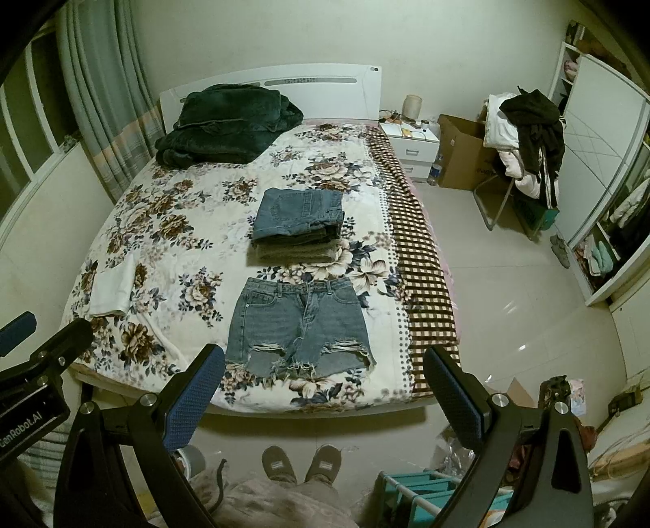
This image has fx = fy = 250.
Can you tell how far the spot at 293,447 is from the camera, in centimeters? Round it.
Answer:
93 centimeters
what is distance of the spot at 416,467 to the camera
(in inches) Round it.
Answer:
34 inches
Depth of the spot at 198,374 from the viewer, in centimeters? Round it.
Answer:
10 centimeters
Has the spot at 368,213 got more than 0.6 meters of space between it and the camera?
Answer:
yes
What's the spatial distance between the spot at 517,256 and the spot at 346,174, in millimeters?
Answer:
1573 millimeters
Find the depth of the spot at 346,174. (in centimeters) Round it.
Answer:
123 centimeters
